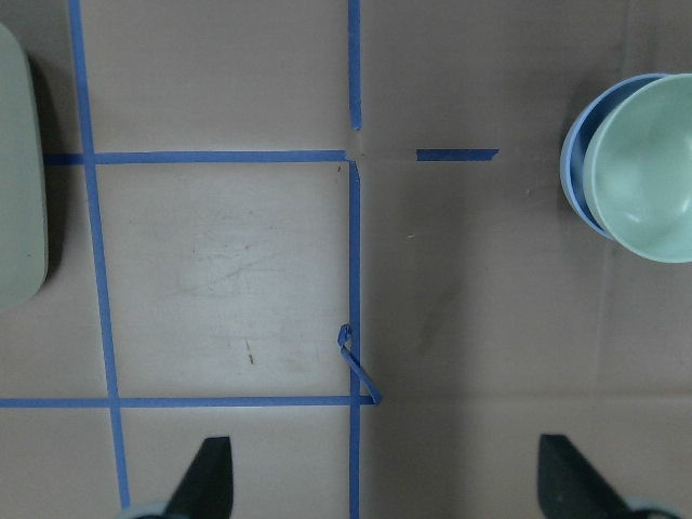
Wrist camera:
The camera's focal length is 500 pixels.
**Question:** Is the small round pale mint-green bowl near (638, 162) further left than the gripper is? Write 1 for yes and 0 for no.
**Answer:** 0

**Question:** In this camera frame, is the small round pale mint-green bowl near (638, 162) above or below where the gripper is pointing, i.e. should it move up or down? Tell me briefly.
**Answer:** Up, in the camera frame.

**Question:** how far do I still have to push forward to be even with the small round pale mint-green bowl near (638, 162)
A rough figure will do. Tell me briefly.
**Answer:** Roughly 30 cm.

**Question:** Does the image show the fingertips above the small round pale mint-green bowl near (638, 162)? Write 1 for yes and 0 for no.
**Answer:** 0.

